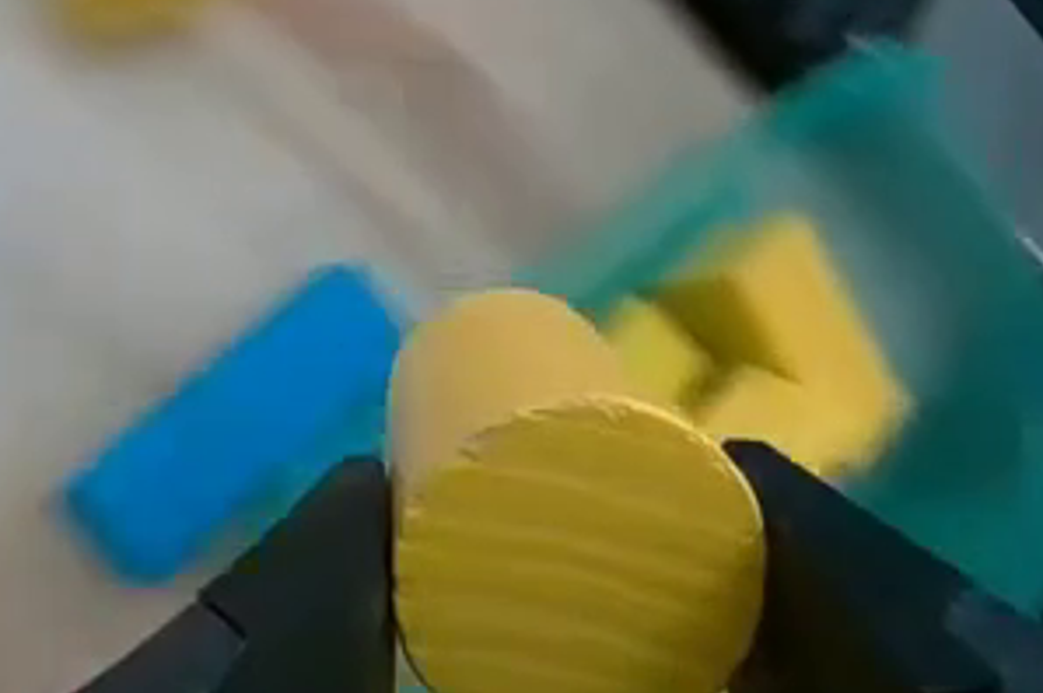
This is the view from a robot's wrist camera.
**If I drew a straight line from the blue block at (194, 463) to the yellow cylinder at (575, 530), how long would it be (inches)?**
That's roughly 5.7 inches.

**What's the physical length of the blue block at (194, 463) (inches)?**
I'd say 3.0 inches.

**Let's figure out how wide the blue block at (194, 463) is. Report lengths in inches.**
Something like 1.0 inches.

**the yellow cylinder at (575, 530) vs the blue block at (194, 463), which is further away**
Looks like the blue block.

